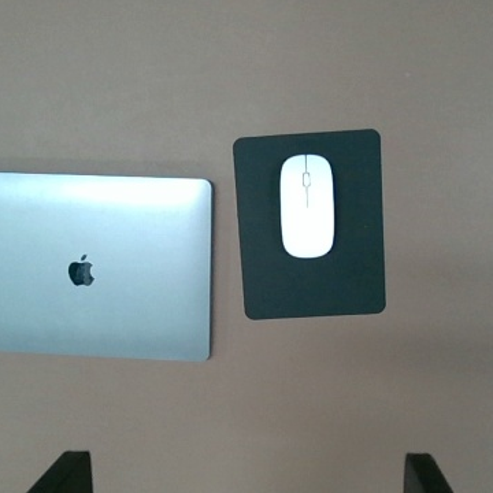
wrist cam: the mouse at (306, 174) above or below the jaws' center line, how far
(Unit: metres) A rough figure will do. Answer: 0.14 up
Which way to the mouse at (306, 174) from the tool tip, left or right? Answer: right
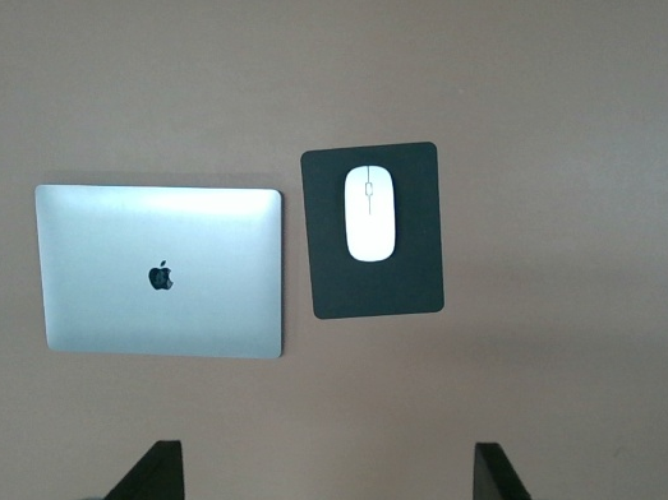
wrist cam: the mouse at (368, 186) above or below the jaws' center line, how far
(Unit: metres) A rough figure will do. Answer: 0.14 up
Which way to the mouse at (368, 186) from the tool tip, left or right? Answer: right
